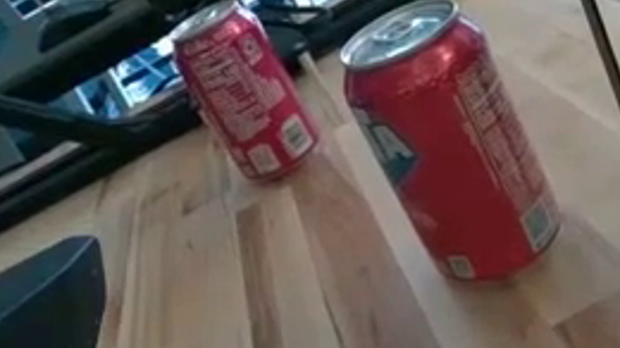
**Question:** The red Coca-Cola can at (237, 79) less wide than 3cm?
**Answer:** no

